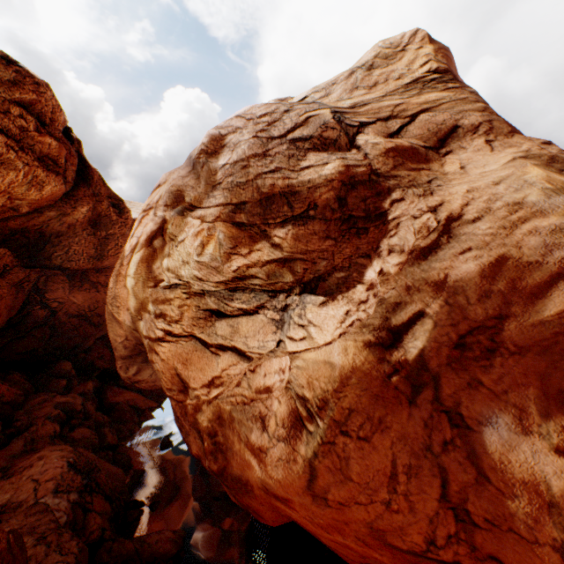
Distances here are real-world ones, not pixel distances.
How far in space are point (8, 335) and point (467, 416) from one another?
119ft

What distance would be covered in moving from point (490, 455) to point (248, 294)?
9160 mm

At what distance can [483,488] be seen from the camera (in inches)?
299

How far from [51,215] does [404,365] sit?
29.6 metres

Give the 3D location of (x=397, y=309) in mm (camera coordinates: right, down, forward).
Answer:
(3820, 915, 9297)

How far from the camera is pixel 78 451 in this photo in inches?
835

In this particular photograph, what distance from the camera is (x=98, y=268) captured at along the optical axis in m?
30.1

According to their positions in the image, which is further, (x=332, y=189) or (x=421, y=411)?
(x=332, y=189)

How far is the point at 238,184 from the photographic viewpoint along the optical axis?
43.2 ft

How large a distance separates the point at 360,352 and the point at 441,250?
4.12m

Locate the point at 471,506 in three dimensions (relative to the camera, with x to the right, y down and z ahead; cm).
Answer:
(515, 608, 765)

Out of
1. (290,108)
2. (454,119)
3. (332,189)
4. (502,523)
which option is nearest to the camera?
(502,523)

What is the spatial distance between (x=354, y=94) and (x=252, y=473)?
1955 centimetres

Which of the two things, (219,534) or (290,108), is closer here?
(290,108)

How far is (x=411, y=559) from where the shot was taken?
790 cm

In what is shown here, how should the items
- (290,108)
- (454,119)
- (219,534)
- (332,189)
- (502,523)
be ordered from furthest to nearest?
(219,534), (290,108), (454,119), (332,189), (502,523)

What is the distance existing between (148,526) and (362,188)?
29685mm

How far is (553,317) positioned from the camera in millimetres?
7379

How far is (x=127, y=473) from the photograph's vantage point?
27500mm

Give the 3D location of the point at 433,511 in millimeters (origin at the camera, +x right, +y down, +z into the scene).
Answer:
(4126, 6268, 7699)

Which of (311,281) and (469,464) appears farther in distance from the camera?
(311,281)

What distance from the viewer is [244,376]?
1020 centimetres

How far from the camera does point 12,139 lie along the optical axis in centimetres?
1959
